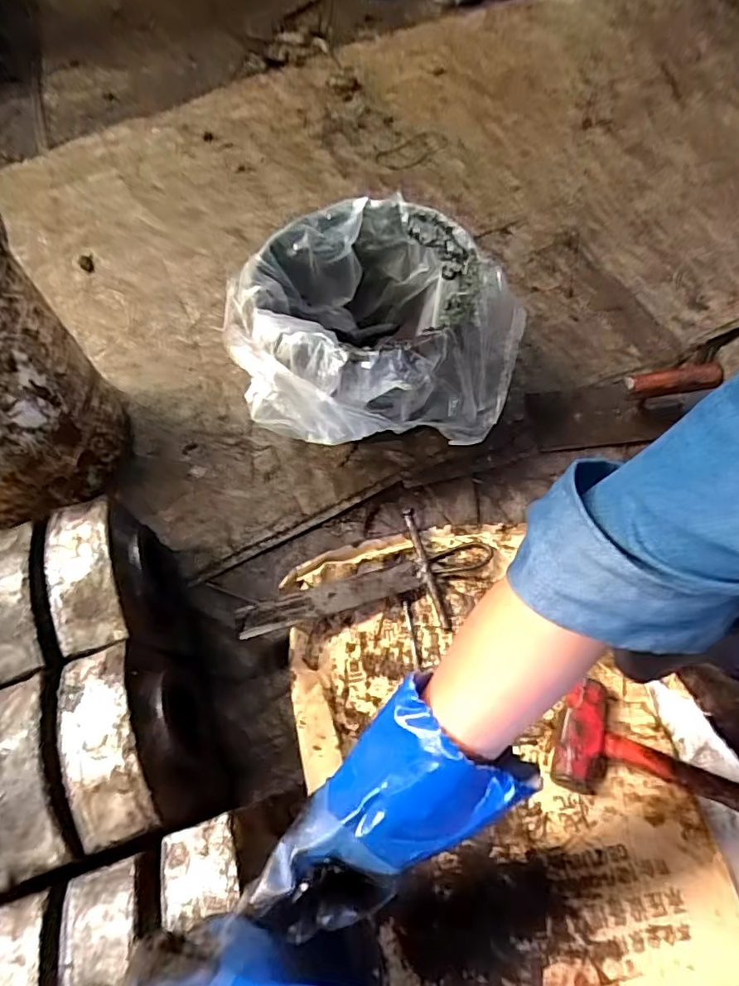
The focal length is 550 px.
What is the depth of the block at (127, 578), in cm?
60.7
